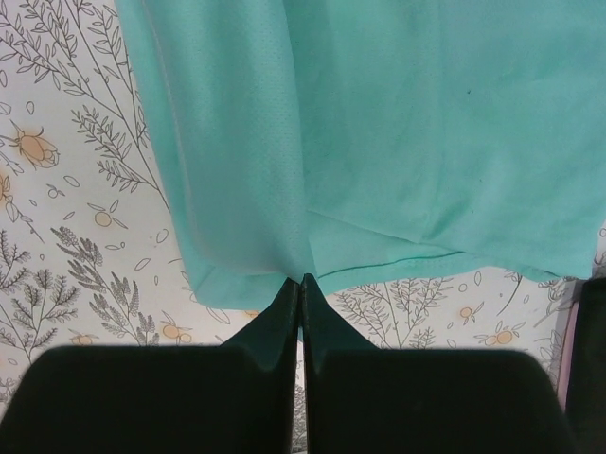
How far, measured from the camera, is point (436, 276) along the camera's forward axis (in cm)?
24.0

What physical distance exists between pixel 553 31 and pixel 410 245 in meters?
0.127

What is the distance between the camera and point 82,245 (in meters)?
0.218

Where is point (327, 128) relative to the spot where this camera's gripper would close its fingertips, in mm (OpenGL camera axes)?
(14, 72, -43)

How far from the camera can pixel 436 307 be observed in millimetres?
253

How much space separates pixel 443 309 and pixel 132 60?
0.235m

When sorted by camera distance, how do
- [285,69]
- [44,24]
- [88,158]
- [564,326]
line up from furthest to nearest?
[564,326] > [88,158] > [44,24] > [285,69]

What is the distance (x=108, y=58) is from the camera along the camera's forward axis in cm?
17.2

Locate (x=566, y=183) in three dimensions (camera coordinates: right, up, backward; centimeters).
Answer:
(15.2, 2.7, -21.3)

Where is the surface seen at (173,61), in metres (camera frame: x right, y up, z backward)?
(-0.050, 0.065, -0.141)

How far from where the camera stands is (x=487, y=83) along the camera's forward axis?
182 mm

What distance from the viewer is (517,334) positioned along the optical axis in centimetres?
26.8

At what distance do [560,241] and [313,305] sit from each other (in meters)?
0.200

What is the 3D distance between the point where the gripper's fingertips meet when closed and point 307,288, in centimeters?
2.8

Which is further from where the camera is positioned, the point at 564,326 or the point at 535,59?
the point at 564,326

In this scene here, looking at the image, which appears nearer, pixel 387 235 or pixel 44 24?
pixel 44 24

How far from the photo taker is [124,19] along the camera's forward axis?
161mm

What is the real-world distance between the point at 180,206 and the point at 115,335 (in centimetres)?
11.5

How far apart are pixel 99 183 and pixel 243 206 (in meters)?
0.108

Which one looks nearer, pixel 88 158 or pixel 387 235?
pixel 88 158

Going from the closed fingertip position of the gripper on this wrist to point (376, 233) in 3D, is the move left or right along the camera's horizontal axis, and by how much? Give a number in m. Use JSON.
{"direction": "right", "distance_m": 0.045}

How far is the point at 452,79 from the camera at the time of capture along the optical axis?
18.1cm

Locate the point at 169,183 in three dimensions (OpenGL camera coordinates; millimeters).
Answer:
(-71, 25, -195)

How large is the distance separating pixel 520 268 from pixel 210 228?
200 millimetres

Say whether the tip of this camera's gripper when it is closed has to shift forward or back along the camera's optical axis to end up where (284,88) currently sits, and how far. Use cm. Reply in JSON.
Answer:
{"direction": "back", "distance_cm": 2.7}

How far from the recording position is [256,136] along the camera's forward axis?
127 millimetres

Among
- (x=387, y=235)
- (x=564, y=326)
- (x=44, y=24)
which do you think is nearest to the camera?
(x=44, y=24)
